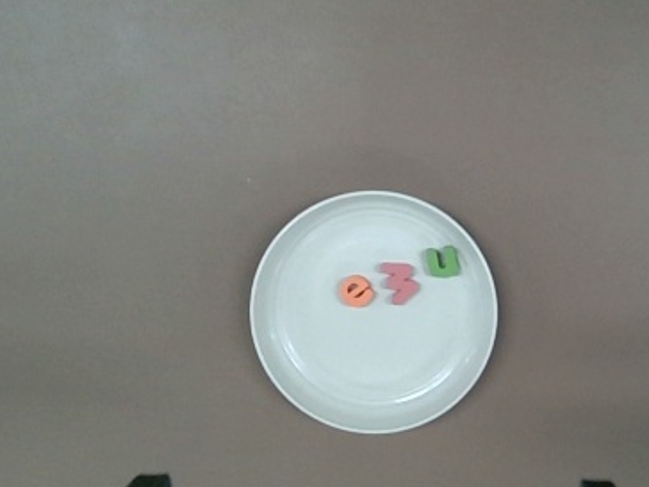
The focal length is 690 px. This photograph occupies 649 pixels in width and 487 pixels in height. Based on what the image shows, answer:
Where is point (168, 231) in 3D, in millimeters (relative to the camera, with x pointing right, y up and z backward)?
(-128, 10, -600)

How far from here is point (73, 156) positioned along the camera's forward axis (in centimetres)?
60.6

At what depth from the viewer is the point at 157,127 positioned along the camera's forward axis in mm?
592

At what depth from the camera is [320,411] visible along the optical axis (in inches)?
22.98

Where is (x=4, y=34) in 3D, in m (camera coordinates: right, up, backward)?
(-0.259, 0.171, -0.604)

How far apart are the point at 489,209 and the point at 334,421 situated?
219 millimetres

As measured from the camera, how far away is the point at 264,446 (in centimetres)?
60.9

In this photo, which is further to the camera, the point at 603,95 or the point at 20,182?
the point at 20,182

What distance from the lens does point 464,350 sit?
0.560 m

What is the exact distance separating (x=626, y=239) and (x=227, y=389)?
360mm

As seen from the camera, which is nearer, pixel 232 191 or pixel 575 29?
pixel 575 29

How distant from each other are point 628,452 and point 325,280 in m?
0.296

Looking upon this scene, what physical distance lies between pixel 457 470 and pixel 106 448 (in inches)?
12.05

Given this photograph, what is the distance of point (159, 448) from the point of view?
2.049 feet

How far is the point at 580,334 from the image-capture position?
21.76 inches

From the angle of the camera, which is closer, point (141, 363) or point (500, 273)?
point (500, 273)

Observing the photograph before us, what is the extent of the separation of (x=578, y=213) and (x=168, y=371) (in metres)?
0.372

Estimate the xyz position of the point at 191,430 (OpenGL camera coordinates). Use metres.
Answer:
(-0.113, -0.162, -0.618)

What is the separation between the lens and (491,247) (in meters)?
0.557

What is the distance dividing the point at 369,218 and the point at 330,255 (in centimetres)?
4.5

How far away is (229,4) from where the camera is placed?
57.1cm
